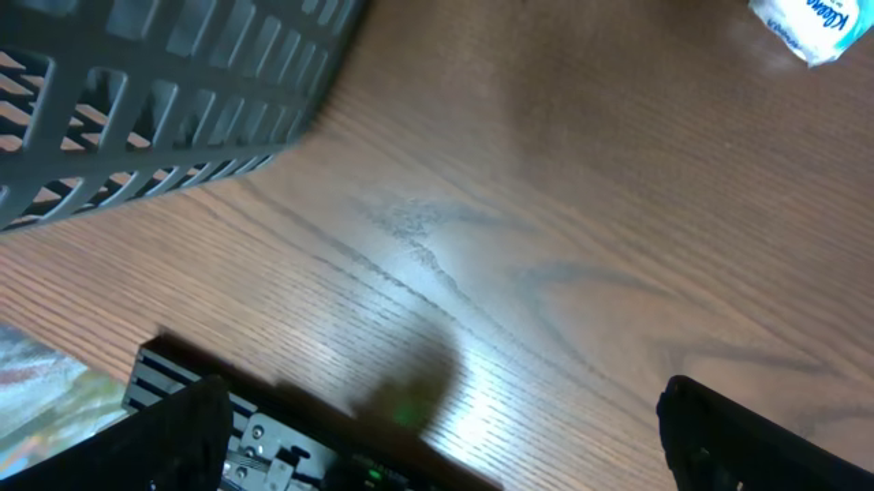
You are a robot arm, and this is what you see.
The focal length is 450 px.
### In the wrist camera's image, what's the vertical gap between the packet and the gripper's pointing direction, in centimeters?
up: 7.5 centimeters

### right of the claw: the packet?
yes

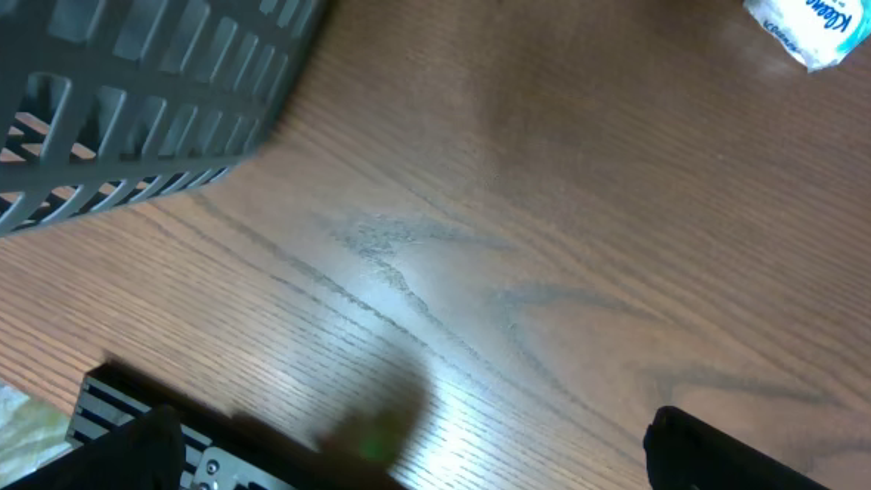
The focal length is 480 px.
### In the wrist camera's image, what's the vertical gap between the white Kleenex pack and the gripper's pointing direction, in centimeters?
up: 7.5 centimeters

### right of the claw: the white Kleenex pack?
yes

